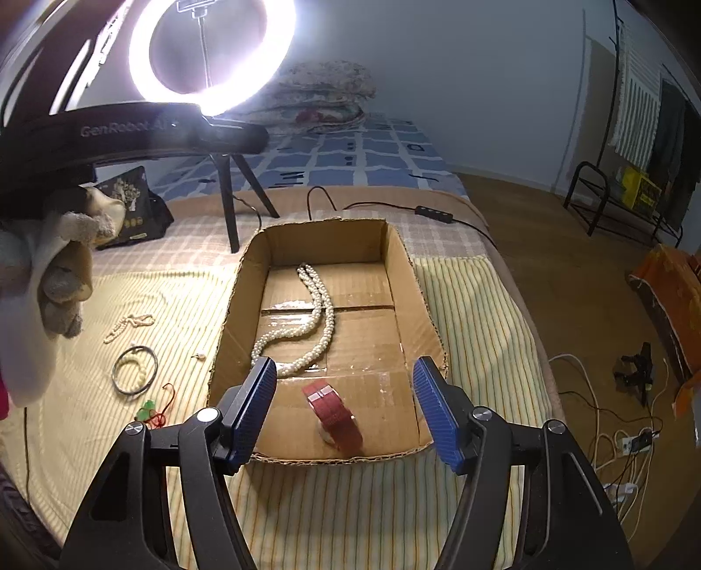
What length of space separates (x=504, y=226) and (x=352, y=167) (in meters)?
0.833

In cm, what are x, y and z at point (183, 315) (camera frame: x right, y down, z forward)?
(-21.0, 3.2, 30.6)

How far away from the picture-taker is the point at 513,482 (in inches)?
6.42

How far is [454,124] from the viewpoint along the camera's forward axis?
1.298 m

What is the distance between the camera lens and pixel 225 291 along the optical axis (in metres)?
0.331

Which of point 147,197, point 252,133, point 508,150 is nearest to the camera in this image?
point 252,133

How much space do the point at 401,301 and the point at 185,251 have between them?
0.363 metres

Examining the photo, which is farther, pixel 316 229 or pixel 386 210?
pixel 386 210

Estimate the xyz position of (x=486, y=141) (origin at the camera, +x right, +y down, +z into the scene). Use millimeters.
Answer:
(885, -937, 1332)

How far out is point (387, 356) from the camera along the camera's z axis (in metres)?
0.261

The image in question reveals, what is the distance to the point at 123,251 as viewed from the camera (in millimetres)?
419

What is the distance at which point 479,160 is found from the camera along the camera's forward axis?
1435 millimetres

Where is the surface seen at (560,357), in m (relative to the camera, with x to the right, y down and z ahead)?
(0.633, 0.194, 0.587)

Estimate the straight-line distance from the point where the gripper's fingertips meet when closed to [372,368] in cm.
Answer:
13.1

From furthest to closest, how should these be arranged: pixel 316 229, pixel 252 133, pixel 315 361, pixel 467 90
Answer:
pixel 467 90, pixel 316 229, pixel 315 361, pixel 252 133

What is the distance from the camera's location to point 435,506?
160mm

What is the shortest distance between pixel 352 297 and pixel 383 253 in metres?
0.079

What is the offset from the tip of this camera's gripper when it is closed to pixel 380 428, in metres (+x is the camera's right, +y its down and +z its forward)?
(0.029, 0.080, 0.079)

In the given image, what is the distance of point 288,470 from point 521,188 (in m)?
1.935

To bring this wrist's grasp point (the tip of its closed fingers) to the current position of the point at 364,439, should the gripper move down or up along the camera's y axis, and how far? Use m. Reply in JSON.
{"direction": "down", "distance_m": 0.088}

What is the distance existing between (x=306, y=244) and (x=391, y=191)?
0.934ft

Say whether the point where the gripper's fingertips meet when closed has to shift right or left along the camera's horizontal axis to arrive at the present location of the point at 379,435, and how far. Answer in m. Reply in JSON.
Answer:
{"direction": "right", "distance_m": 0.028}

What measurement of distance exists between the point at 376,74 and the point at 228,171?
1327 mm

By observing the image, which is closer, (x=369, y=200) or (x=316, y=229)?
(x=316, y=229)

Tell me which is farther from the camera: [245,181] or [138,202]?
[245,181]

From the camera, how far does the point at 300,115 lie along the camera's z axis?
924mm

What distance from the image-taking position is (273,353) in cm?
26.5
